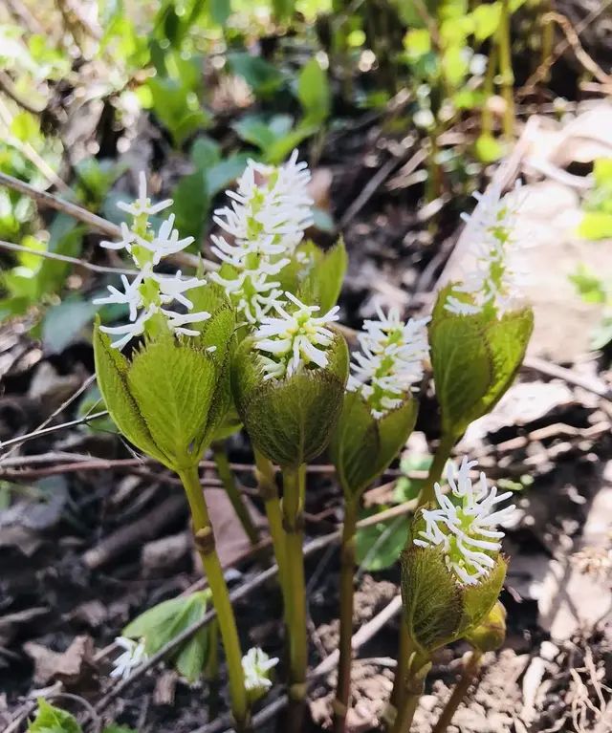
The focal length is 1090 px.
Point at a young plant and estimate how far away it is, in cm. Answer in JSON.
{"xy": [292, 429], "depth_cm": 18.0}
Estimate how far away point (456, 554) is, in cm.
17.5
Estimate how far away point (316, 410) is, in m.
0.178
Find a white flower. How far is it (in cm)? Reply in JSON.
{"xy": [262, 232], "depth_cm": 19.1}
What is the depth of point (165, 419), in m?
0.180
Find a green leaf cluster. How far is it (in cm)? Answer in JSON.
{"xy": [170, 385], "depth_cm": 17.6}
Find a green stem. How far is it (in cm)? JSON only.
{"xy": [403, 627], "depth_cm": 21.2}
